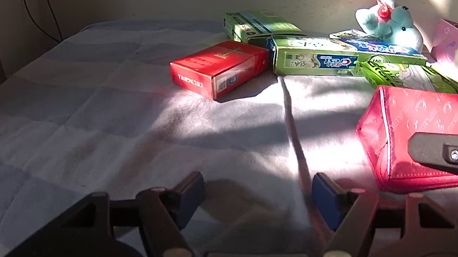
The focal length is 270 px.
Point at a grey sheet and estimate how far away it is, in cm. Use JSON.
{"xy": [117, 113], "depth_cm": 21.3}
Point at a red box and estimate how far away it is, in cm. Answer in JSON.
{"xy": [219, 66], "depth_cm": 23.6}
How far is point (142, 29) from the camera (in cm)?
38.6
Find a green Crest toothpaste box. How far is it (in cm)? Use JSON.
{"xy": [336, 59], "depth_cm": 27.4}
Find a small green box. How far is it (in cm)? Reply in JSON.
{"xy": [259, 26], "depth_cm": 31.7}
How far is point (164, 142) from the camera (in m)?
0.19
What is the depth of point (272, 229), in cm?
13.7
